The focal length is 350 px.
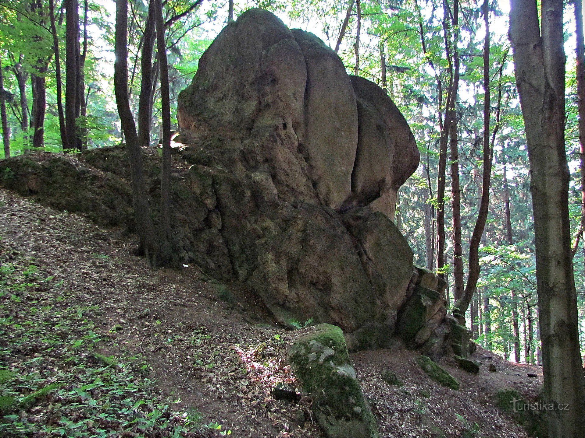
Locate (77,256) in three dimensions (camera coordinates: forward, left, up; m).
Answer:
(6.98, 4.15, -0.73)

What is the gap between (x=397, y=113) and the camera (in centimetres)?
1214

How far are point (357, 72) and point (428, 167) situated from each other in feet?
22.0

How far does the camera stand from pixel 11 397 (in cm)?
282

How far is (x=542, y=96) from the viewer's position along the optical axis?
13.6 ft

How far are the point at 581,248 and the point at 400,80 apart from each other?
16.2 meters

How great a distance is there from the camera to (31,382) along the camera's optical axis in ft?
10.6

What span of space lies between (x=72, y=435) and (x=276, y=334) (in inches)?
157

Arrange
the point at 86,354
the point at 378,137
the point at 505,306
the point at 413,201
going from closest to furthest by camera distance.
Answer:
the point at 86,354, the point at 378,137, the point at 505,306, the point at 413,201

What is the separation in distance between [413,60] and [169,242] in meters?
15.4

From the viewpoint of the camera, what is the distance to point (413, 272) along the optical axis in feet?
34.4

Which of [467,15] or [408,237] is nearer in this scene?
[467,15]

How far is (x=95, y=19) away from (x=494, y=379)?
70.5ft

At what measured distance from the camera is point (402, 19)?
47.4ft

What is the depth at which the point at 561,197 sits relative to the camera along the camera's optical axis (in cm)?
410

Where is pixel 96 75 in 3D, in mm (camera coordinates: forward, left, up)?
(20806, 11315, 8314)

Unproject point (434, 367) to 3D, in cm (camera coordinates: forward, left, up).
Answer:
(893, -366, -381)

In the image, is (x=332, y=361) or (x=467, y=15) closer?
(x=332, y=361)

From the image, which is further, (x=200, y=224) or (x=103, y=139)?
(x=103, y=139)

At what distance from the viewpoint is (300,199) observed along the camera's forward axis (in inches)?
390

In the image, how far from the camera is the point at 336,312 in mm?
8978

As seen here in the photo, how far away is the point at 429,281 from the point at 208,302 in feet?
22.6

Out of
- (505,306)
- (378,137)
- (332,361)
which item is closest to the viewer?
(332,361)
